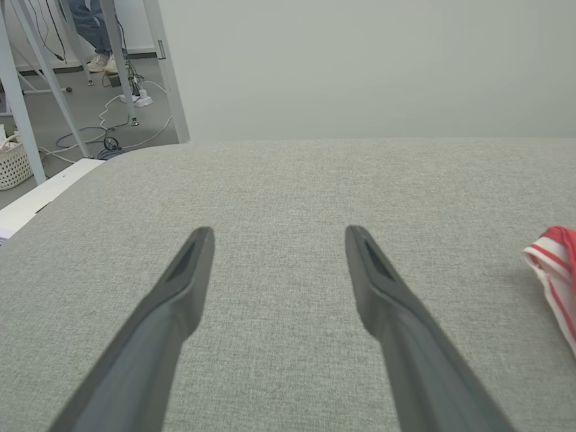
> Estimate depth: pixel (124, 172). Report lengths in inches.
16.0
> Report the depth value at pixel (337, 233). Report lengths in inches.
10.8
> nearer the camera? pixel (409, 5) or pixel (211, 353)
pixel (211, 353)
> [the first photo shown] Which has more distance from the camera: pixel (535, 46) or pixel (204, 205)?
pixel (535, 46)
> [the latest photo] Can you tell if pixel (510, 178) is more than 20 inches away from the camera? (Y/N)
N
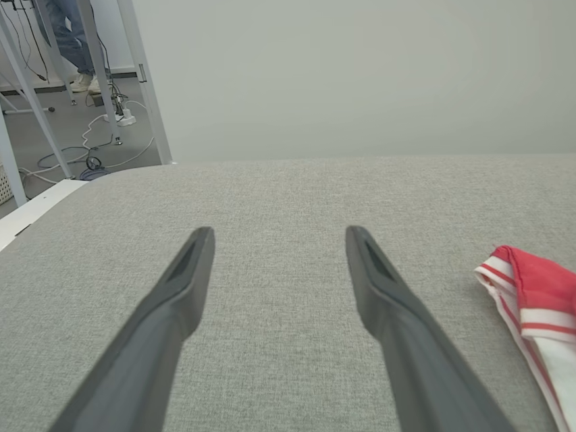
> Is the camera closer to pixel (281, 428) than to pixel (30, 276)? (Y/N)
Y
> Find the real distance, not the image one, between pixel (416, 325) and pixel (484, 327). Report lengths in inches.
7.3
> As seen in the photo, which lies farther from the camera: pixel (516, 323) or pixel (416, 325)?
pixel (516, 323)
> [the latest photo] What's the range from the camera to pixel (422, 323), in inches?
2.9
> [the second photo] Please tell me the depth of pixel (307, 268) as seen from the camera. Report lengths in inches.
10.6
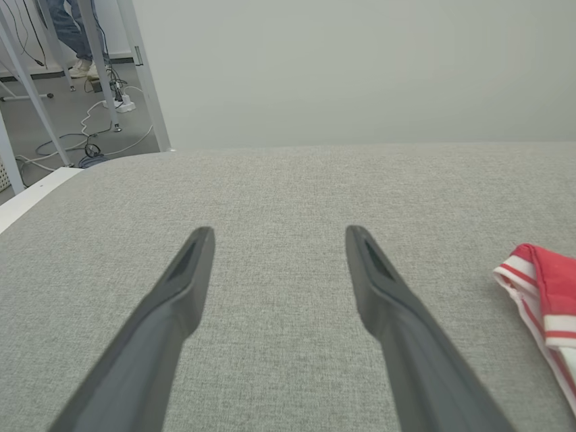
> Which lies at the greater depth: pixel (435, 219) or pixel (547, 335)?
pixel (435, 219)
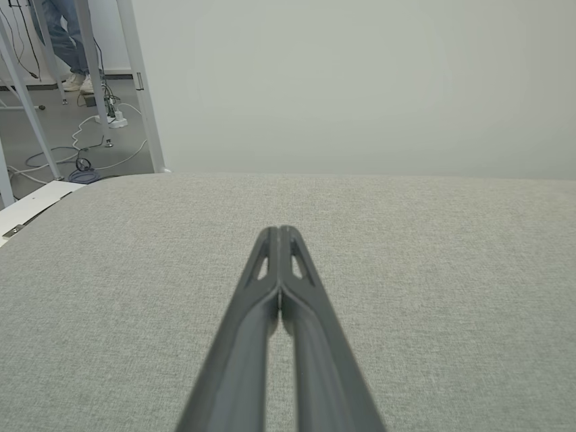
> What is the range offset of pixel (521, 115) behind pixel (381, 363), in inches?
16.7
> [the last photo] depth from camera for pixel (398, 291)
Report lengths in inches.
10.9
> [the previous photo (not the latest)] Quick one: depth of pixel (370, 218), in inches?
11.4
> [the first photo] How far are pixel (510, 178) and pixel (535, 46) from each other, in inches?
15.5
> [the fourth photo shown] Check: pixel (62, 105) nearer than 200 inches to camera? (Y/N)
Y
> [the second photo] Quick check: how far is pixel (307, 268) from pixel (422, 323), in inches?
7.7
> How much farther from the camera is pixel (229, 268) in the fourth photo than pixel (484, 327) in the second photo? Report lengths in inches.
3.1
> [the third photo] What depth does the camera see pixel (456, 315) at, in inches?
8.3
